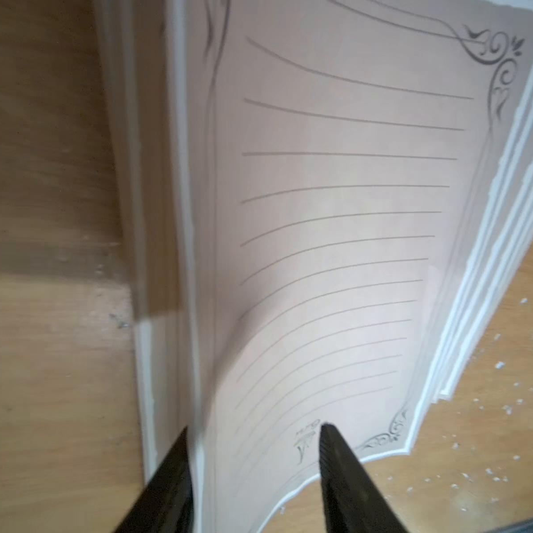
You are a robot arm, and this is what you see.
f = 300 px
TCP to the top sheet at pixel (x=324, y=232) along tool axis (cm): 5.8
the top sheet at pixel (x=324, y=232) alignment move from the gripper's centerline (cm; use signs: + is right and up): [3.0, 4.4]
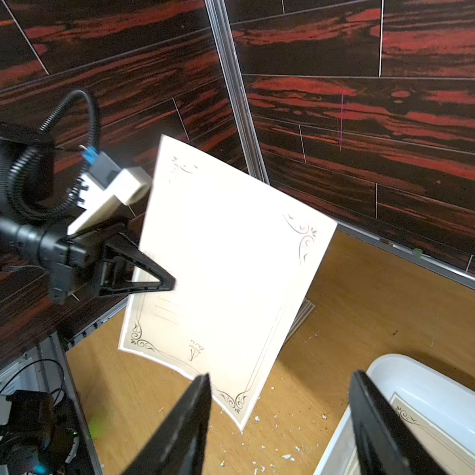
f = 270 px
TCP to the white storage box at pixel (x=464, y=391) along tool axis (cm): 18.6
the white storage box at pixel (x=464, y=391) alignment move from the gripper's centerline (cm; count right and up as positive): [27.0, -26.6]
